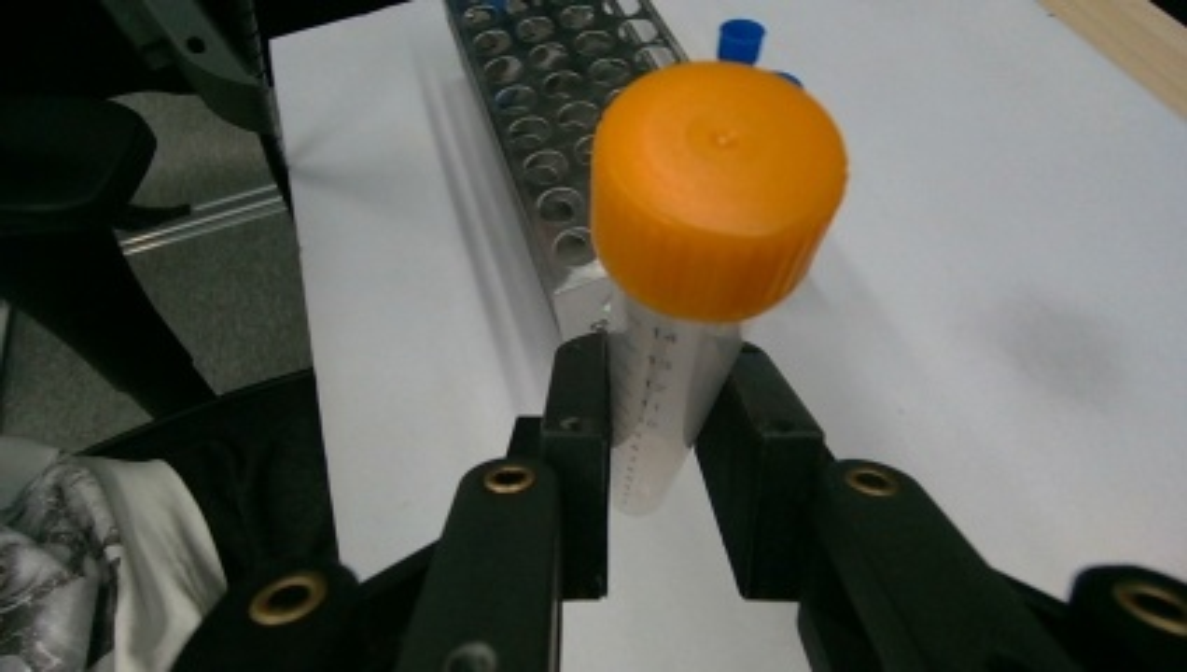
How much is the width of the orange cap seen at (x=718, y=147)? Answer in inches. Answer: Around 0.8 in across.
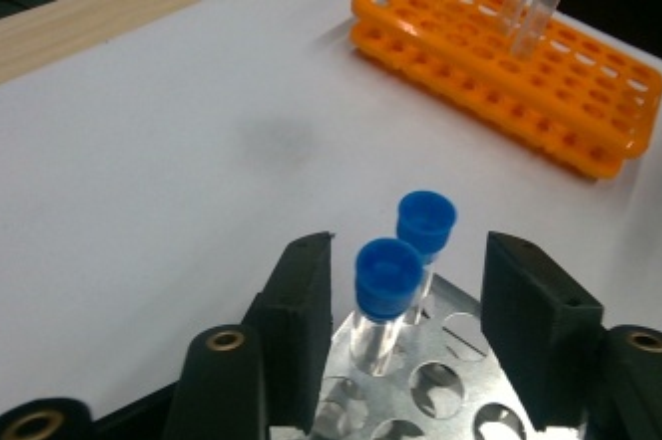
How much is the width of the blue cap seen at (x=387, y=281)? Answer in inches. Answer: Around 0.6 in across.
